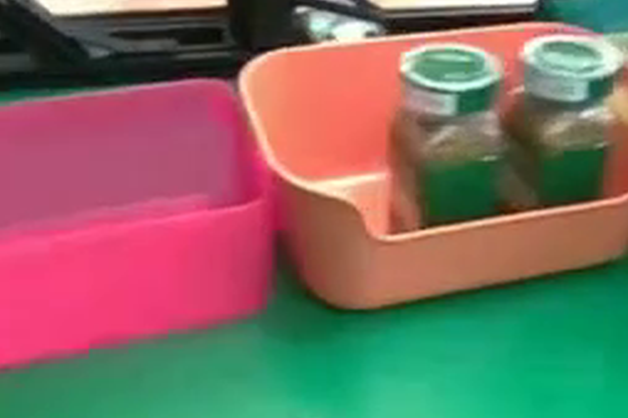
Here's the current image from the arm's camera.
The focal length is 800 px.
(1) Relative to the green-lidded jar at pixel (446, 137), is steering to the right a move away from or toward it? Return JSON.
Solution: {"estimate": "toward"}
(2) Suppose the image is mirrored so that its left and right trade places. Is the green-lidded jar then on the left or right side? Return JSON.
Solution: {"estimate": "left"}
